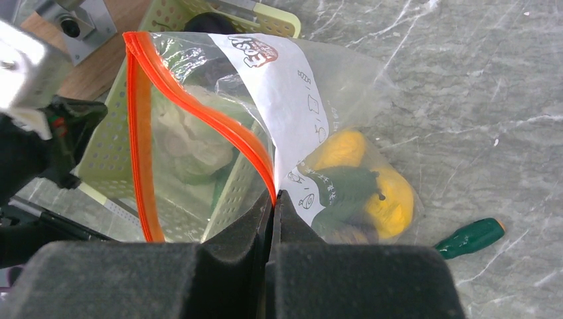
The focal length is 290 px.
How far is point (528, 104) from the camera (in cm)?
32.0
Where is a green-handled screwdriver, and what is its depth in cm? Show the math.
Location: (475, 236)
Edge pixels: (464, 227), (475, 251)
Size in pixels = sqrt((475 - 464)**2 + (251 - 227)**2) = 26 px
Actual size ~ 2.6 cm
Depth = focal length * actual size / size in pixels = 290 * 2.6 / 26 = 29.0 cm
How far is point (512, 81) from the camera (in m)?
0.326
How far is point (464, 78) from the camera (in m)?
0.339
